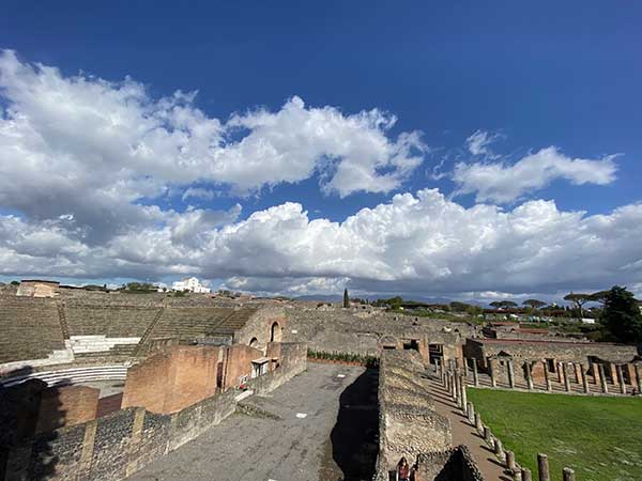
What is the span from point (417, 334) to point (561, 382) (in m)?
11.6

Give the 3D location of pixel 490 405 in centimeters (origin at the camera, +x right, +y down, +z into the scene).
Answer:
(1000, 975, 1948)

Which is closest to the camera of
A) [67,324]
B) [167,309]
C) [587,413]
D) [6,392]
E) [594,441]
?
[6,392]

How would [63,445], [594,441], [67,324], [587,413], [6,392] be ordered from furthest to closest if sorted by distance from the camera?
[67,324]
[587,413]
[594,441]
[6,392]
[63,445]

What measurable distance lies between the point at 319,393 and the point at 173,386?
26.1 feet

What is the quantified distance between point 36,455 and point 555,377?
3494 cm

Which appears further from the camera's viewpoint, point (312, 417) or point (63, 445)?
point (312, 417)

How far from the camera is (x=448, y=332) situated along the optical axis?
34312mm

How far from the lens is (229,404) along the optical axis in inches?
575

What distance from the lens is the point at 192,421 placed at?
12094mm

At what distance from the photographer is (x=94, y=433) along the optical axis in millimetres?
8648

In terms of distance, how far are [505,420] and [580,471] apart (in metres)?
5.73

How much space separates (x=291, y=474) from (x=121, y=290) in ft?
228

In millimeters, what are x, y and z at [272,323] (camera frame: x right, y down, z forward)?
(-4660, 7937, 31625)

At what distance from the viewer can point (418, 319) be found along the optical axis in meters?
41.0

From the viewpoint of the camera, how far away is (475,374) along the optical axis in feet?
82.3

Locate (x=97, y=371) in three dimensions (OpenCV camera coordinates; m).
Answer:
(-15.12, 8.88, 22.39)

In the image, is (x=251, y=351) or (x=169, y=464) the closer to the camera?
(x=169, y=464)

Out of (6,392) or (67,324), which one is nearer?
(6,392)

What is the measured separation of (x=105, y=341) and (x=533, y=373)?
35.6 meters

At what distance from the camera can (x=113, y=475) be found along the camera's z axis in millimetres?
9102

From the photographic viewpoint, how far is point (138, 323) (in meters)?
30.5

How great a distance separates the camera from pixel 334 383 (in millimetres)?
21984
